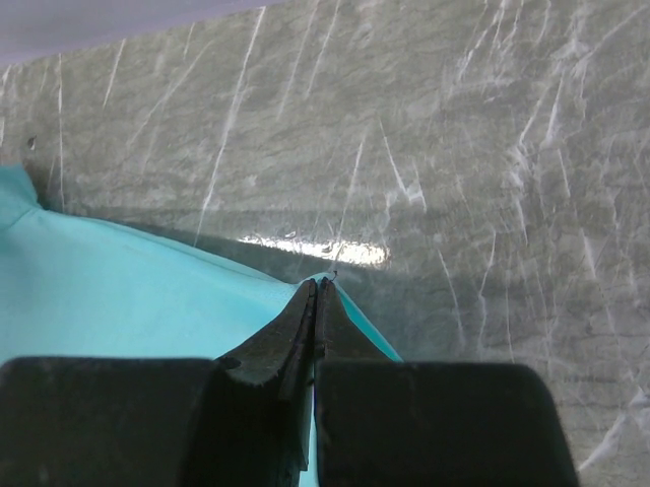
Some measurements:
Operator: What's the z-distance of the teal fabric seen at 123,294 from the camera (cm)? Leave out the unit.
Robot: 35.1
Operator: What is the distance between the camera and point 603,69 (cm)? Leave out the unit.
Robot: 20.7
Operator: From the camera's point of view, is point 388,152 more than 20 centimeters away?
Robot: yep
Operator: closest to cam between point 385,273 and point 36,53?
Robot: point 385,273
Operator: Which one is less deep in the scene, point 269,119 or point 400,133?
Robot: point 400,133
